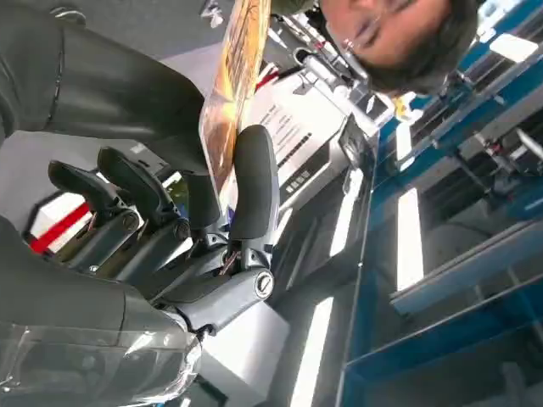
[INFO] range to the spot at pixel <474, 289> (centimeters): 237
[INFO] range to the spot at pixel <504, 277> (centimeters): 227
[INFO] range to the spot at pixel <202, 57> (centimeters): 403
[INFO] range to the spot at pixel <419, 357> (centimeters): 218
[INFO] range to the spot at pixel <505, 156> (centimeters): 197
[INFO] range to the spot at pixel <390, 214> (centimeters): 396
